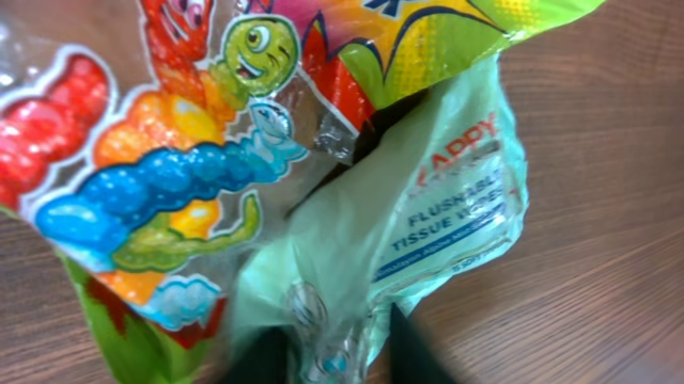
gripper move toward the pack seen at (438, 213) = right 0.025 meters, up 0.028 meters, forward 0.007 meters
